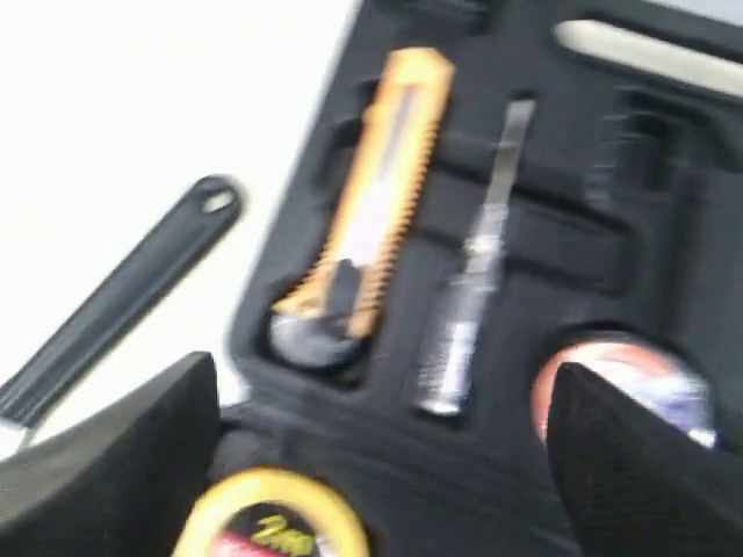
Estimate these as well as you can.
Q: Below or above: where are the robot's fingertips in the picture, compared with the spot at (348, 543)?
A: above
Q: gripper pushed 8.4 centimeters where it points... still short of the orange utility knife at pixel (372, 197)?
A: yes
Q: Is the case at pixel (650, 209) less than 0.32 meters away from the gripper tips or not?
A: yes
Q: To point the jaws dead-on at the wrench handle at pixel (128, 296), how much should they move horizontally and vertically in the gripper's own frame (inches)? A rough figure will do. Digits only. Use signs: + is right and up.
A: -4, -1
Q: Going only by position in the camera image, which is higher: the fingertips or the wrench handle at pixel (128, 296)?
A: the wrench handle at pixel (128, 296)
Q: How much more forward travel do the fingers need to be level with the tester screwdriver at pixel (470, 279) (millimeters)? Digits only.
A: 102
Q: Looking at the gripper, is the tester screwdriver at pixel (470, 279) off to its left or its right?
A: right
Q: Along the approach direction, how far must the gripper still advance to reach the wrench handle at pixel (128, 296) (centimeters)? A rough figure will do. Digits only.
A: 11
